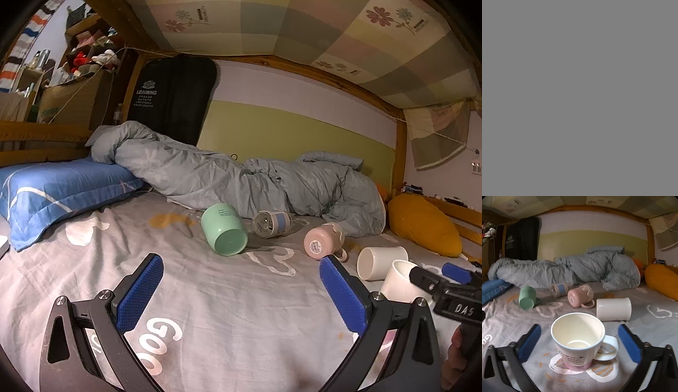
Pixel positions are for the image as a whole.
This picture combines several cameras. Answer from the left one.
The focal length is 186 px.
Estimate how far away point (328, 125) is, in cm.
103.1
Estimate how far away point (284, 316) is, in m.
0.20
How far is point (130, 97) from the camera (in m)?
0.90
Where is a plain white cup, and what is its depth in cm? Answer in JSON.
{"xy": [381, 261], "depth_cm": 28.5}
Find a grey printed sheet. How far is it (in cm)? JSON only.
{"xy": [229, 305], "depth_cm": 21.3}
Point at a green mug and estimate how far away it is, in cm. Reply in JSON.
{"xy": [224, 229], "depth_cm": 34.8}
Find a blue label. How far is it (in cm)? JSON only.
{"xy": [282, 221], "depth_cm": 51.9}
